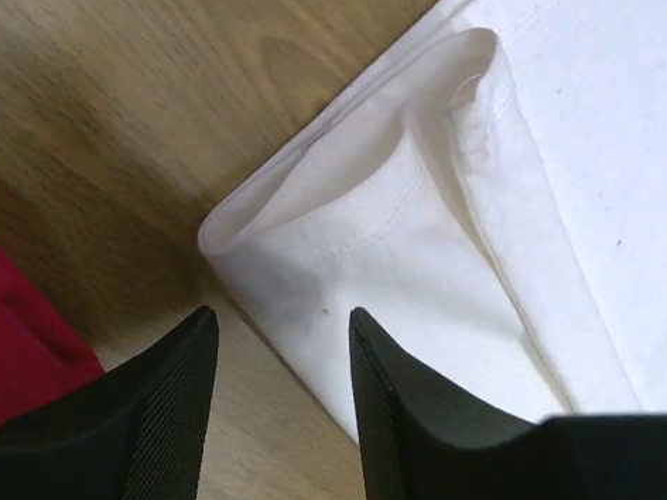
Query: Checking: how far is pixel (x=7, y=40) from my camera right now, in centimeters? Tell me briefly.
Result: From the lens, pixel (x=7, y=40) is about 11.9cm away.
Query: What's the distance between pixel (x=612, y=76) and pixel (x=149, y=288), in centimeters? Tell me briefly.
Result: Pixel (x=612, y=76) and pixel (x=149, y=288) sit about 18.2cm from each other.
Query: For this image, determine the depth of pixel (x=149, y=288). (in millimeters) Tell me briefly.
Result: Along the camera's viewing axis, pixel (x=149, y=288) is 148mm out.
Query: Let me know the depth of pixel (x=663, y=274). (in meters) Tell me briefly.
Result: Seen from the camera, pixel (x=663, y=274) lies at a depth of 0.256m.
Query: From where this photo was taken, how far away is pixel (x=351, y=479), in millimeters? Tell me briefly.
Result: The camera sees pixel (x=351, y=479) at a depth of 200mm.
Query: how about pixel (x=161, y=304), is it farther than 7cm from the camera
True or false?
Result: true
